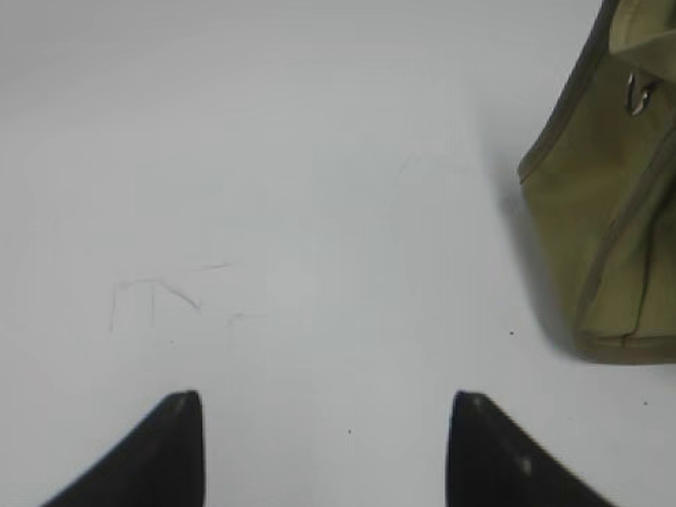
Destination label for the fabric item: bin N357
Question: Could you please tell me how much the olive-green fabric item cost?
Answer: Sorry, the photo can't show its price.

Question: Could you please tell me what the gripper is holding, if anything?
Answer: The gripper doesn't appear to be holding anything.

Question: Distance of the surface at (598,440) from the lens?
Answer: I'd say 0.364m.

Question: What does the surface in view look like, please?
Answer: A plain, whitish surface with scuff marks.

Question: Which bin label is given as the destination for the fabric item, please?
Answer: Bin N357.

Question: Along the viewing direction, how far away is the bag near (642,216)?
Answer: Somewhere near 0.337m.

